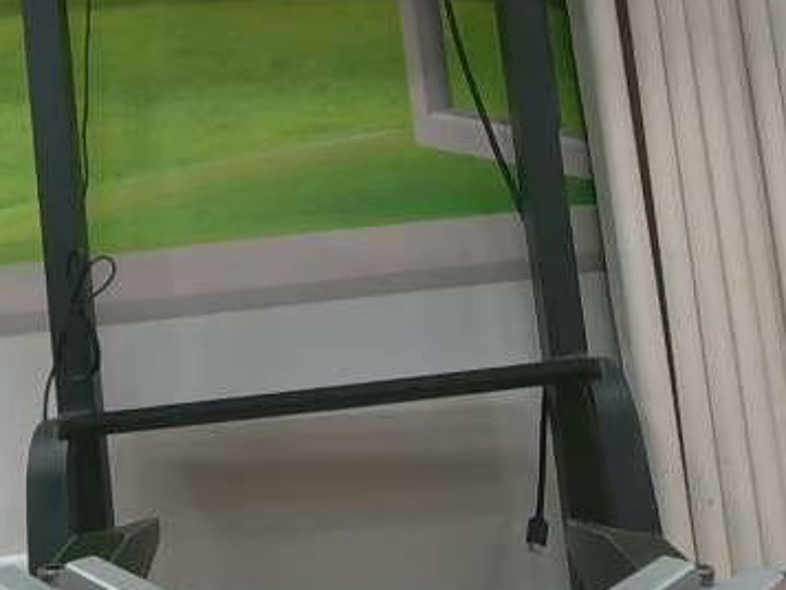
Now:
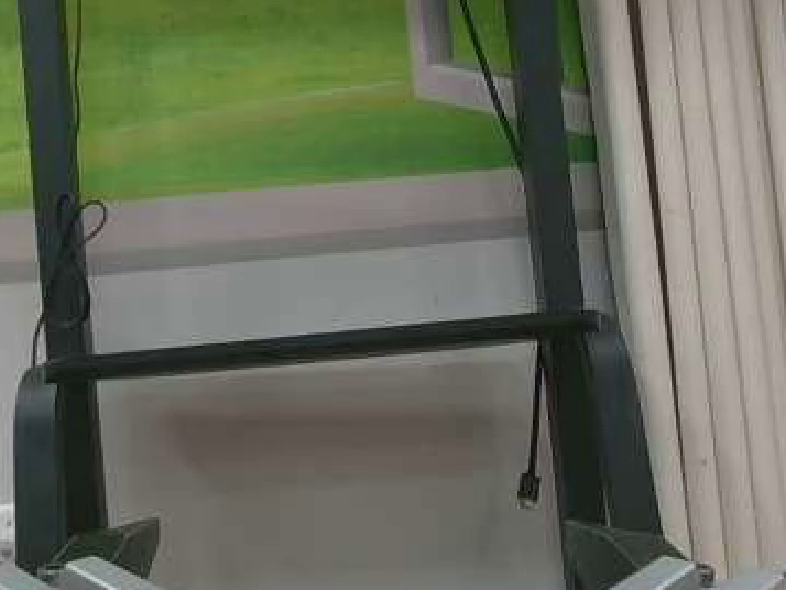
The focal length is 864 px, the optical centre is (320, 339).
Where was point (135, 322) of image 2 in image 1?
[145, 376]
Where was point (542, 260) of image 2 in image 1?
[545, 306]
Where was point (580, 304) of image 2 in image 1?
[582, 347]
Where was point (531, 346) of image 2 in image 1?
[536, 391]
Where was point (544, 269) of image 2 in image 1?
[547, 312]
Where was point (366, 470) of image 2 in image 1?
[374, 514]
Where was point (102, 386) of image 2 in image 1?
[113, 440]
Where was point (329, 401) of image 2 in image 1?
[336, 446]
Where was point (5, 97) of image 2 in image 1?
[13, 153]
